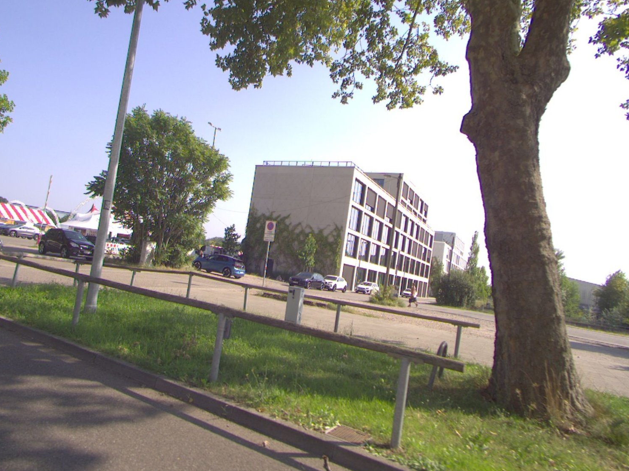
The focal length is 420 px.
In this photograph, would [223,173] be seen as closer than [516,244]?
No

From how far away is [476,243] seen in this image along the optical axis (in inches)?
2819

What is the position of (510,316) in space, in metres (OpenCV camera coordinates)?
(2.34, 0.94, 5.19)

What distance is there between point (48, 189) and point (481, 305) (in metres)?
52.7

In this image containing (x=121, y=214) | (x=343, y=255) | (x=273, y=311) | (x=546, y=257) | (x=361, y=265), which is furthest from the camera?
(x=361, y=265)

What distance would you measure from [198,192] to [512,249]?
21.8 metres

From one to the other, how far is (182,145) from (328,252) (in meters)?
29.3

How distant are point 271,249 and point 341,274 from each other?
33.6ft

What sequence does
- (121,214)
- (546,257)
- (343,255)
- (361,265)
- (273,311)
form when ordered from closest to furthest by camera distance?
(546,257)
(273,311)
(121,214)
(343,255)
(361,265)

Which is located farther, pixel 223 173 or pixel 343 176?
pixel 343 176

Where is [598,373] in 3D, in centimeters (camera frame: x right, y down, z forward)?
(621, 293, 963)

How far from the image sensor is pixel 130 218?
2718cm

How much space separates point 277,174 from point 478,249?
36399mm

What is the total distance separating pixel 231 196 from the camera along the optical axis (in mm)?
26479

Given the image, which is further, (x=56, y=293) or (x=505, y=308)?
(x=56, y=293)

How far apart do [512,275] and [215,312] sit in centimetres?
599

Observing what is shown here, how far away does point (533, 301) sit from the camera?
5.11 metres

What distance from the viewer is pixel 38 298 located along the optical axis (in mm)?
6850

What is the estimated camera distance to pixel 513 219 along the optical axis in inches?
210

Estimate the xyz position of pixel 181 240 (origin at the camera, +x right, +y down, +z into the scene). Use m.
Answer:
(-9.00, 0.31, 27.85)

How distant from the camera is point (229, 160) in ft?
86.7

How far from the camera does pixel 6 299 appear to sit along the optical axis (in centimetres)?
628

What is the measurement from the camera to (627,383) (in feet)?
29.2
